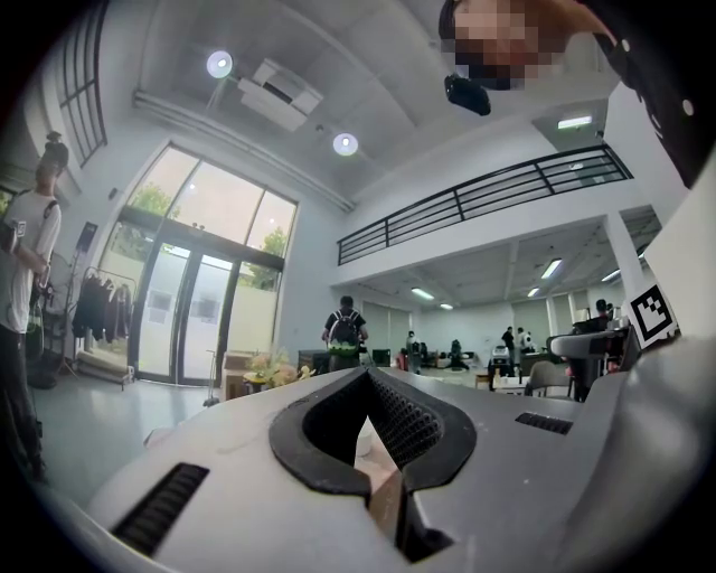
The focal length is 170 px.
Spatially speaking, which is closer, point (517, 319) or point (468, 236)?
point (468, 236)

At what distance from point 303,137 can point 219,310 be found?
440.1 cm

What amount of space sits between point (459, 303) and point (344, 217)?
539.6cm

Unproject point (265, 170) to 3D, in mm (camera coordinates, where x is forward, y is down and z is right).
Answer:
(3193, -2658, -2275)

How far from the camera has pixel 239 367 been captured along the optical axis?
222.8 cm

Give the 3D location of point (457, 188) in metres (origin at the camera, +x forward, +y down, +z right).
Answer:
(2.584, -1.728, 1.690)

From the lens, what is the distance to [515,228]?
1.823 meters

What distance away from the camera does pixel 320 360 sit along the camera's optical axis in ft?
9.022

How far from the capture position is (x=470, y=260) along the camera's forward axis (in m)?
3.122

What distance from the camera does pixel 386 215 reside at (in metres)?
3.712

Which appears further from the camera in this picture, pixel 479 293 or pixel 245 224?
pixel 479 293

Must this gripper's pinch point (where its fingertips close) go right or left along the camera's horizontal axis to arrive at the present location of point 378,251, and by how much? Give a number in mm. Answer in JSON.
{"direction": "right", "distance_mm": 306}

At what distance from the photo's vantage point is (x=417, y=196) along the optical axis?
324.4 cm

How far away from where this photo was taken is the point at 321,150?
12.285ft

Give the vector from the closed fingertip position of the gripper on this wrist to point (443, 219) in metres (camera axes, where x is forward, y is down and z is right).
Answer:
(2.661, -1.212, 1.438)

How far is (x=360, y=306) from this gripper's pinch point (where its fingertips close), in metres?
4.845

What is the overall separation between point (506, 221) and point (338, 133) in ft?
13.554

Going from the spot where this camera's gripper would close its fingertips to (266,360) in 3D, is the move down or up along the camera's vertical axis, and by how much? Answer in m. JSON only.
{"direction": "down", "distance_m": 0.217}

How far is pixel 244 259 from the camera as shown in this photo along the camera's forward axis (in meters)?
2.938

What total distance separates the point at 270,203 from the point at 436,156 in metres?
4.048

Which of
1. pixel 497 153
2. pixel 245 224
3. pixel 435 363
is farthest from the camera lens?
pixel 435 363

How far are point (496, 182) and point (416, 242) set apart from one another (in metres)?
1.797

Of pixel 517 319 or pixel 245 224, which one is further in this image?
pixel 517 319

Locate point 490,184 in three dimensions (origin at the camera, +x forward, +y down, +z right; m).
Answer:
(2.258, -1.734, 2.200)

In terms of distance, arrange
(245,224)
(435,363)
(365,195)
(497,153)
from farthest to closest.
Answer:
(435,363), (365,195), (245,224), (497,153)

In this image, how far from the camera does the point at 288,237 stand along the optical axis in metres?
3.813

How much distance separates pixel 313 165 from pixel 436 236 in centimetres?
395.0
